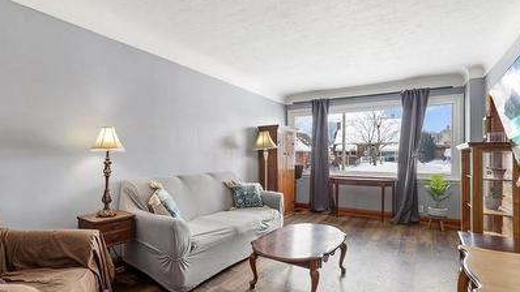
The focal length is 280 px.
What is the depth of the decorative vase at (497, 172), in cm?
261.1
